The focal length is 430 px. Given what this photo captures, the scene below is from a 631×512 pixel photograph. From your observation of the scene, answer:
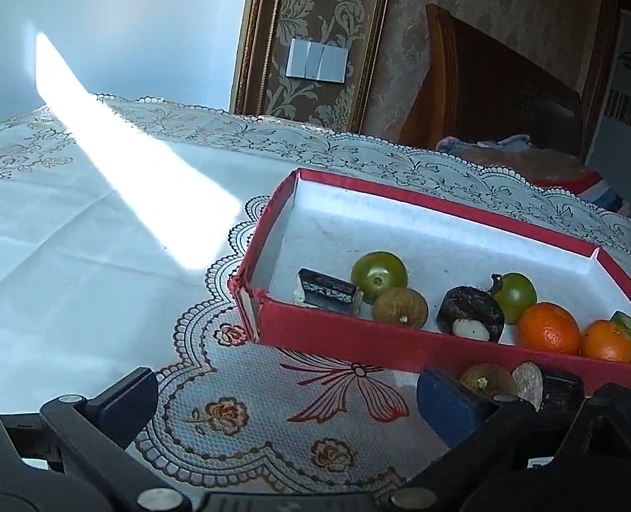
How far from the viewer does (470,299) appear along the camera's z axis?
0.24m

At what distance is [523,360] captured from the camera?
0.642 ft

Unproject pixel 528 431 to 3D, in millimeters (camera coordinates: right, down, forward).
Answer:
(48, 38, 82)

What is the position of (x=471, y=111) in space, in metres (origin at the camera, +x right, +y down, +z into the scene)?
(0.514, -0.471, 1.296)

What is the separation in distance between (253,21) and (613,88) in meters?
3.43

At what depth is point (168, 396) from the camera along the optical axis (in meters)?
0.17

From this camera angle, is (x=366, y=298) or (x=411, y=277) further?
(x=411, y=277)

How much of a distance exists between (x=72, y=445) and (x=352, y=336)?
0.14 meters

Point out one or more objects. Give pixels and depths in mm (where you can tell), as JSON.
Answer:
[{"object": "red tray", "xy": [408, 340], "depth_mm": 195}, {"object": "brown longan", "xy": [486, 379], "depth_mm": 188}, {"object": "lace-patterned white tablecloth", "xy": [33, 260]}]

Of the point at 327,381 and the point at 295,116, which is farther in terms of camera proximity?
the point at 295,116

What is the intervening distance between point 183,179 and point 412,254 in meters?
0.21

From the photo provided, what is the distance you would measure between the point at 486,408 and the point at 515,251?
309mm

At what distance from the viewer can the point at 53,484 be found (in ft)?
0.18

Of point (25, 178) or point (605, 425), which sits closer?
point (605, 425)

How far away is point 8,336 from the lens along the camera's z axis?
166mm

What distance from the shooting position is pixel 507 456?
2.89 inches

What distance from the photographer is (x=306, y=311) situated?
0.19 m

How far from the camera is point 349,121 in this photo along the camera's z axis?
1090mm
